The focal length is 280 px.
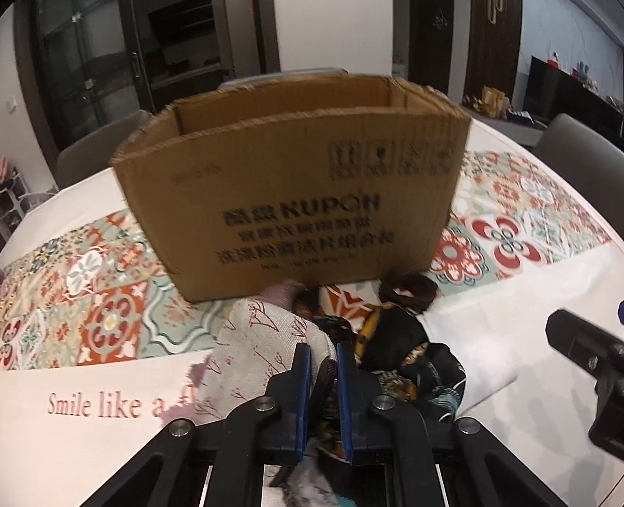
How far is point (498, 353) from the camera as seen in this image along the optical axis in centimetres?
18.1

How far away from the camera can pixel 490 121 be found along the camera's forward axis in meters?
1.828

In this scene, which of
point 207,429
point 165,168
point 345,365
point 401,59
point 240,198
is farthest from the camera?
point 401,59

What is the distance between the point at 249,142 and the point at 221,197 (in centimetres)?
4.1

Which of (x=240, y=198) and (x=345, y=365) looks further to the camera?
(x=240, y=198)

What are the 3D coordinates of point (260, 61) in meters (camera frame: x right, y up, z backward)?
(-0.283, 1.043, -1.214)

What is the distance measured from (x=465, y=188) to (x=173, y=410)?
0.437 meters

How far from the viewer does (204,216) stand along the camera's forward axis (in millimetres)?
173

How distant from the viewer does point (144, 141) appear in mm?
176

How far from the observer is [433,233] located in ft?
0.681

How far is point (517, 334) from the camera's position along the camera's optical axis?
19.0cm

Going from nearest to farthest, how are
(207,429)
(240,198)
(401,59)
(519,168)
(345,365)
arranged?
(207,429), (345,365), (240,198), (519,168), (401,59)

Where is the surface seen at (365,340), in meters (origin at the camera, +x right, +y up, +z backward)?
(0.034, -0.055, -0.166)

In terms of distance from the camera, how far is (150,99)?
3.922 feet

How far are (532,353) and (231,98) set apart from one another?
37.3 centimetres

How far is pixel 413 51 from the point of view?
2634mm

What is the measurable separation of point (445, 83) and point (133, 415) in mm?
3246

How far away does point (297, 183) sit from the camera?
16.5 centimetres

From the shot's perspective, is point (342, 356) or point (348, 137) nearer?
point (342, 356)

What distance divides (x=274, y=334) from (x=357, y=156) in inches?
4.27

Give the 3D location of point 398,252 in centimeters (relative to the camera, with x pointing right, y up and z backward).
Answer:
(7.1, 0.1, -22.0)

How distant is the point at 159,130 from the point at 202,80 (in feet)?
10.870

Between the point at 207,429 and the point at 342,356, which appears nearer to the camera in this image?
the point at 207,429
